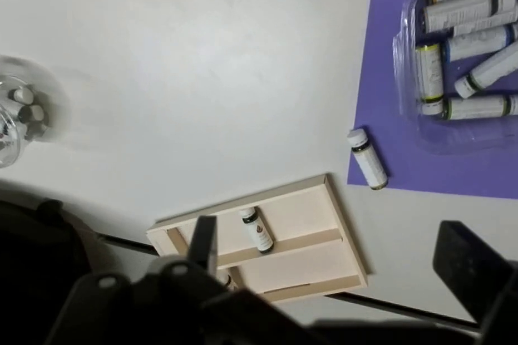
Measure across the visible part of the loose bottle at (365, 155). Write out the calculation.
Physical size ≈ 8.2 cm
Edges: (352, 129), (382, 187)
Size in pixels = √((382 − 352)² + (187 − 129)²) = 65 px
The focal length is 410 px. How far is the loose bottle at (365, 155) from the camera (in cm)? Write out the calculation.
Distance from the camera = focal length × physical size ÷ size in pixels = 410 × 8.2 ÷ 65 = 51.7 cm
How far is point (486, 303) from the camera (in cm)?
12.8
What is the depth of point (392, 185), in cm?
52.7
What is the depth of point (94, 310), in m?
0.096
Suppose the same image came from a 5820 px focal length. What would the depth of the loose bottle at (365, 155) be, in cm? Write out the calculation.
Distance from the camera = focal length × physical size ÷ size in pixels = 5820 × 8.2 ÷ 65 = 734.2 cm
